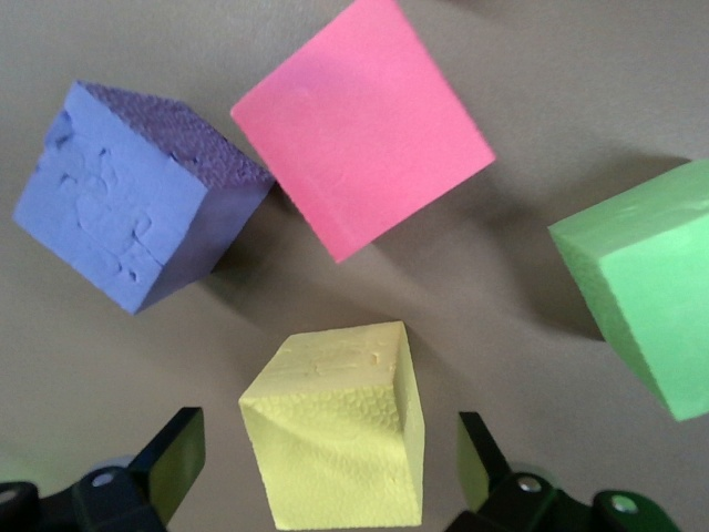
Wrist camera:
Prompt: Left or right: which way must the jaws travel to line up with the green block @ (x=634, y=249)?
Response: Right.

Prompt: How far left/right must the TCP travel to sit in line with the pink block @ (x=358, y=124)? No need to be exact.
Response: 0.01 metres to the right.

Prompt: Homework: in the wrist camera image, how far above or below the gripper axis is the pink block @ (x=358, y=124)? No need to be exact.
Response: 0.11 metres up.

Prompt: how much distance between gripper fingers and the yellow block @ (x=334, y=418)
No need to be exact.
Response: 0.02 metres.

